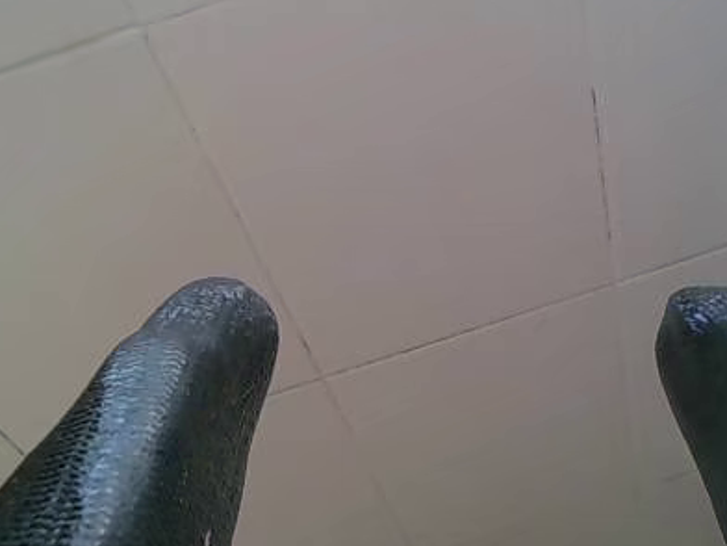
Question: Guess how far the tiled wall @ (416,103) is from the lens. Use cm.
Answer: Approximately 37 centimetres.

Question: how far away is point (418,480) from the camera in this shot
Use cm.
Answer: Roughly 59 centimetres.

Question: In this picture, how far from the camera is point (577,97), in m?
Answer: 0.38 metres.

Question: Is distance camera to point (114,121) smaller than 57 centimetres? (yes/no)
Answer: Yes.

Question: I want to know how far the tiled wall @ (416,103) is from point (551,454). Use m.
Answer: ~0.34 metres

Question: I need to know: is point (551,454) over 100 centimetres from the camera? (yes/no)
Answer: No.

